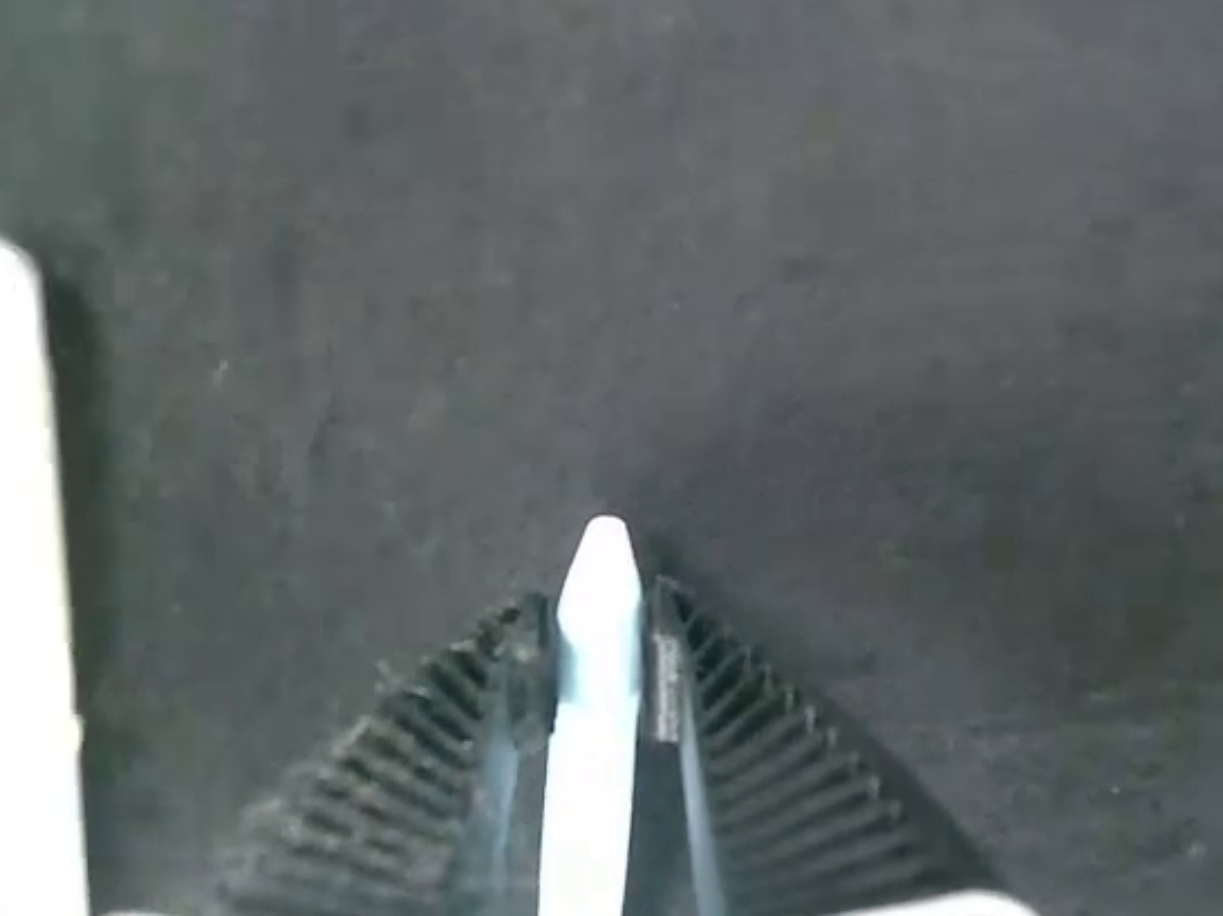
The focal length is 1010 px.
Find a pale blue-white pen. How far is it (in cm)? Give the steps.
Location: (590, 749)
Edge pixels: (547, 773), (632, 779)
Size in pixels = sqrt((632 - 547)^2 + (779 - 773)^2) = 85 px
Real size: about 1.1 cm
Distance from the camera = focal length * real size / size in pixels = 1010 * 1.1 / 85 = 13.1 cm
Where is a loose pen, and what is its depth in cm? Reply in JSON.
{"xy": [1, 612], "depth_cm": 13.7}
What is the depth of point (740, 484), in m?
0.133
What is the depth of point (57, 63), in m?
0.118
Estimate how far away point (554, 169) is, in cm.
12.1
